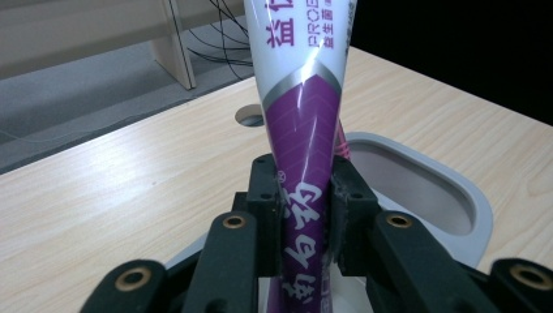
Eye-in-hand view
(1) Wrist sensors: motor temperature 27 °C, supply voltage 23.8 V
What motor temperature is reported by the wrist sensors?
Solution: 27 °C
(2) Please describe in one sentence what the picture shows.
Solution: A purple and white tube with Chinese lettering is held between black gripper fingers above a light wood-patterned tabletop, with a grey tray behind it.
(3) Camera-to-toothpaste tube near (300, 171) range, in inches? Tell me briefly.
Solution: Approximately 3.3 inches.
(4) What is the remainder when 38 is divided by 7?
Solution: The remainder is 3.
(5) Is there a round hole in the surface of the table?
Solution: Yes, there is.
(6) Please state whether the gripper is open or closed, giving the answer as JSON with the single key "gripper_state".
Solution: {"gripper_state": "closed"}
